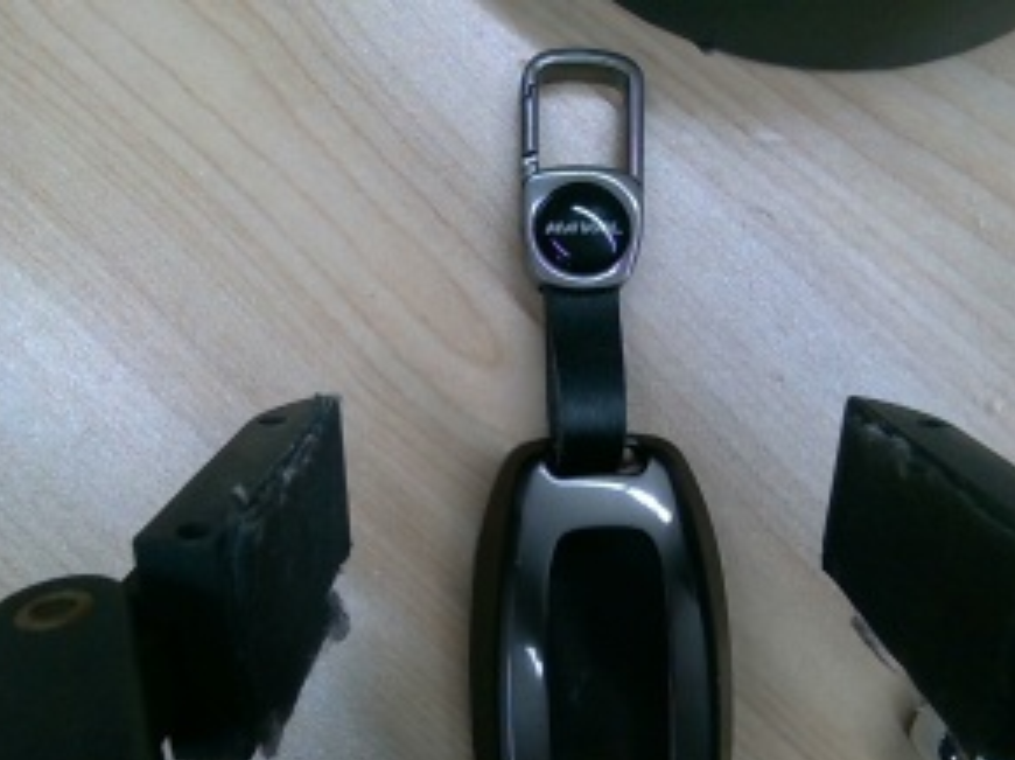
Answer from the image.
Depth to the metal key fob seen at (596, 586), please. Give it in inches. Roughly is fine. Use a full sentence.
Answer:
The distance from the camera to the metal key fob seen at (596, 586) is 5 in.
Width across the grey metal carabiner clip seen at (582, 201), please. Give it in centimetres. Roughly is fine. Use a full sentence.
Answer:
The span of the grey metal carabiner clip seen at (582, 201) from edge to edge is 2 cm.
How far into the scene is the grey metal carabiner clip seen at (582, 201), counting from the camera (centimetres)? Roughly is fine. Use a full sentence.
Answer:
The z-distance from the camera to the grey metal carabiner clip seen at (582, 201) is 12 cm.
